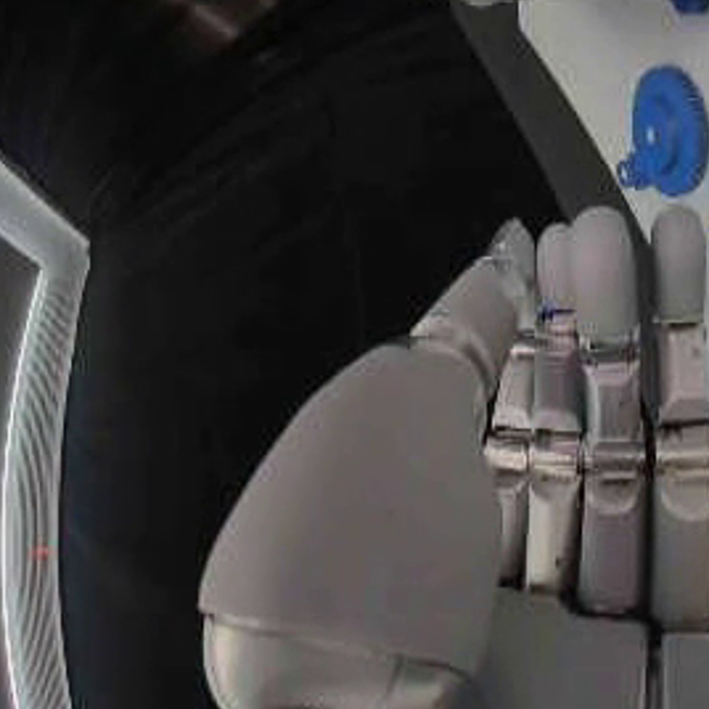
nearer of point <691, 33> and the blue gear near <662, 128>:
point <691, 33>
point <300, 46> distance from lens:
1066 millimetres
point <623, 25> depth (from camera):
143 millimetres
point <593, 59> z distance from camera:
191 millimetres
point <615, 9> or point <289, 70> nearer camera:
point <615, 9>
